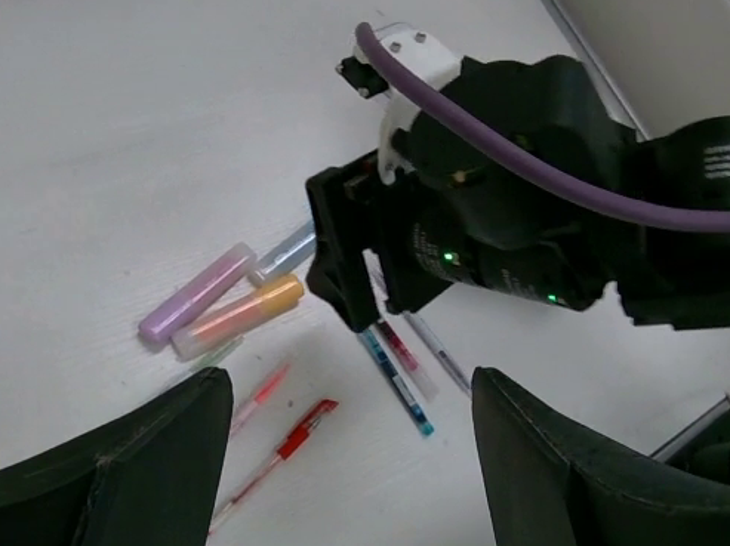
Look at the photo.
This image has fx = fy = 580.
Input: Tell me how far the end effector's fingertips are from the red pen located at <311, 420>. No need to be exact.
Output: 13 inches
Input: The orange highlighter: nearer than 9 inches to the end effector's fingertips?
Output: No
